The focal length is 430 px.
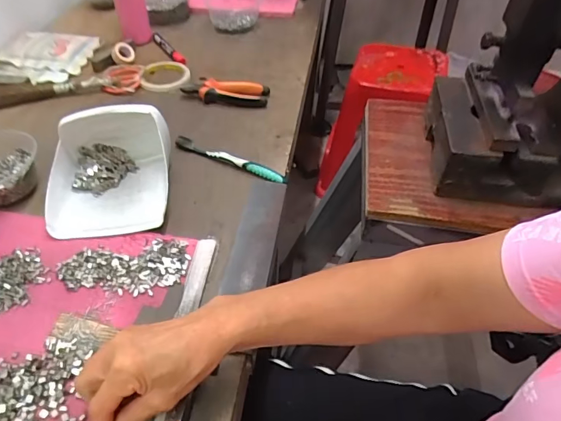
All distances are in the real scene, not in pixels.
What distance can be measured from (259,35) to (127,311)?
69.2cm

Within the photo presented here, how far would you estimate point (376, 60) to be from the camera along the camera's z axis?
1.424 metres

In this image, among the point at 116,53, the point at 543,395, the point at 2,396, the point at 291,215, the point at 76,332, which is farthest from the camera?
the point at 291,215

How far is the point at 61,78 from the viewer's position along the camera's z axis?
30.35 inches

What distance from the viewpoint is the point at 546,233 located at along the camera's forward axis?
327mm

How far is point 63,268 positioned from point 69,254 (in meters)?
0.021

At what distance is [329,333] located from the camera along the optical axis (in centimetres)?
38.5

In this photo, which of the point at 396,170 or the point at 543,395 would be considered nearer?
the point at 543,395

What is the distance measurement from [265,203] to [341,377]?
253 mm

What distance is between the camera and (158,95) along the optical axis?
0.740m

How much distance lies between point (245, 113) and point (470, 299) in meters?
0.461

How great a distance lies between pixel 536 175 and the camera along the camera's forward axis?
59.9 cm

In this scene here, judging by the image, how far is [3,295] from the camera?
1.396 feet

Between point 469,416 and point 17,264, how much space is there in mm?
543

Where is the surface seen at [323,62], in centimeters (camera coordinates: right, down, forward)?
(17.8, -64.3, 188.0)

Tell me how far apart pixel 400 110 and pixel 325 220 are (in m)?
0.351

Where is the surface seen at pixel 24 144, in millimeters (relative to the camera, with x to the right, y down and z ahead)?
(-356, -92, 558)

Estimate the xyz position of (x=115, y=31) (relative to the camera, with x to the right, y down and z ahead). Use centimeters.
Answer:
(-41.3, -44.8, 102.5)

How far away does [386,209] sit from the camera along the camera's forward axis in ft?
2.028

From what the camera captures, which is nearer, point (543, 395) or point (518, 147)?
point (543, 395)

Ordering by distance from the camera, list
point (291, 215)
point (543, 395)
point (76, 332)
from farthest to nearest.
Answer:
point (291, 215), point (76, 332), point (543, 395)

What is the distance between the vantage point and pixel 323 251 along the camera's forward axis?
3.821ft

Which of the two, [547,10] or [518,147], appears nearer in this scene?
[547,10]
